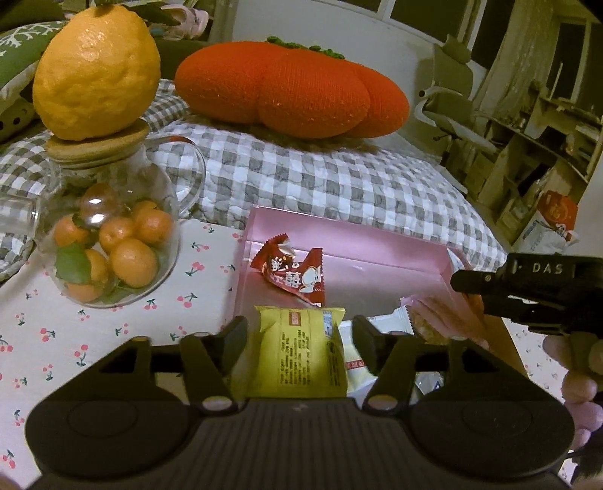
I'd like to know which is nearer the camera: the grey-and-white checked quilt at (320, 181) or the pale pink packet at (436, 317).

pale pink packet

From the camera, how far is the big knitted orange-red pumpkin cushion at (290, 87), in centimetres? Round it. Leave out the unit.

26

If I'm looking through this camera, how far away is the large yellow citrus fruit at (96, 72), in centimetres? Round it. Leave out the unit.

10

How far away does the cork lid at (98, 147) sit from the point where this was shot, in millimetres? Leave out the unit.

131

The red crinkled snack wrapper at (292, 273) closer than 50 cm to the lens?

Yes

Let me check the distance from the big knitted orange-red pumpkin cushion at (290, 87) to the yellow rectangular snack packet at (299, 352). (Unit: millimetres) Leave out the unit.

262

